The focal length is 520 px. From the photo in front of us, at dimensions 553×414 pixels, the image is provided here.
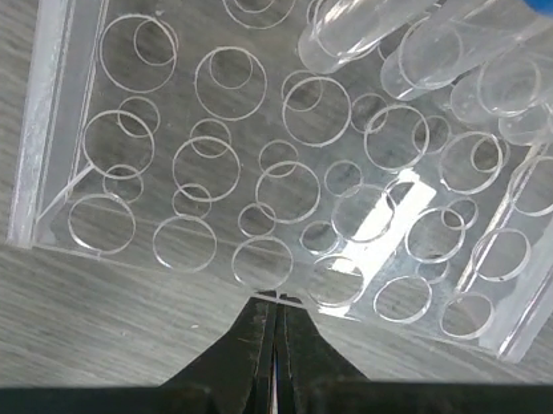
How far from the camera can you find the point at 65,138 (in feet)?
0.46

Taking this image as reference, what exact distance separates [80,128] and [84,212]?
0.081 ft

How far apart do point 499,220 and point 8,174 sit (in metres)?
0.14

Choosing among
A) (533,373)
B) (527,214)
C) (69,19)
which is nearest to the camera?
(69,19)

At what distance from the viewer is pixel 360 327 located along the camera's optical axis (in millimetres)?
172

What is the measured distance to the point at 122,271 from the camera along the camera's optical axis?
0.517 ft

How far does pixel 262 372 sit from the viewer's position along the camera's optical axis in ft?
0.28

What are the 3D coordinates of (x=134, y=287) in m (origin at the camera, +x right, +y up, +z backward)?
(-0.044, -0.025, -0.160)

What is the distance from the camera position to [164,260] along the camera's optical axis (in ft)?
0.52

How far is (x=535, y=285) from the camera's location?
16.4cm

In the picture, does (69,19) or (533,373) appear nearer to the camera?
(69,19)

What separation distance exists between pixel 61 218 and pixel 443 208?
109 mm

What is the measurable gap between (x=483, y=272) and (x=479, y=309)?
0.01m

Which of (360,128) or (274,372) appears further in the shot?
(360,128)

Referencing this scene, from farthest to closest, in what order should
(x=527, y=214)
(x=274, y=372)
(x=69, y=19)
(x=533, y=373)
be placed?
(x=533, y=373) → (x=527, y=214) → (x=69, y=19) → (x=274, y=372)

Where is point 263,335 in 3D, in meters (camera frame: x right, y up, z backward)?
(-0.003, -0.026, -0.105)

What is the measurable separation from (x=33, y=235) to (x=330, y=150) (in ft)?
0.29

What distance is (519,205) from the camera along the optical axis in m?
0.15

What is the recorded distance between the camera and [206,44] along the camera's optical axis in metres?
0.13

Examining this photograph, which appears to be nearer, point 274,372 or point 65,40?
point 274,372

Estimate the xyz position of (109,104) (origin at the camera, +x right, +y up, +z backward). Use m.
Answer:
(-0.044, 0.027, -0.138)

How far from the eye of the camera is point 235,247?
157 mm

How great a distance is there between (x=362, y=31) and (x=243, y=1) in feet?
0.11
